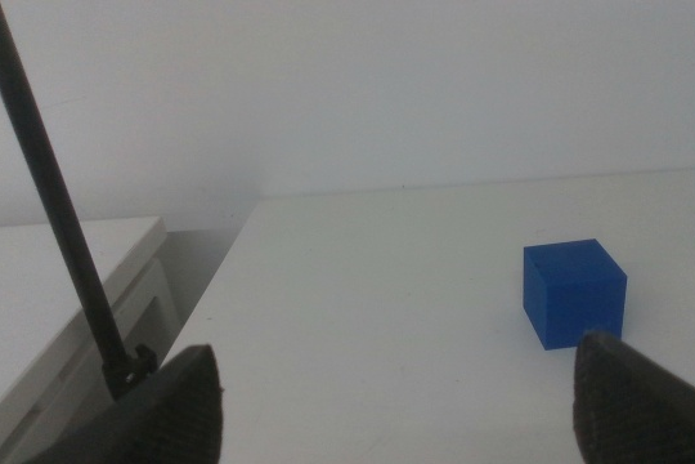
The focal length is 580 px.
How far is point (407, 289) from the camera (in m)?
0.471
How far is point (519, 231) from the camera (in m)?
0.539
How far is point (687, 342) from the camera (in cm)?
37.9
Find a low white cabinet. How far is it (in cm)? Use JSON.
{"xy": [49, 276], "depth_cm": 54.3}
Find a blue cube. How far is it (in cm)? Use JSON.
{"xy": [575, 295], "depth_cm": 36.6}
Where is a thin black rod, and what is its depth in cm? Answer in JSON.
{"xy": [49, 193], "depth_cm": 42.4}
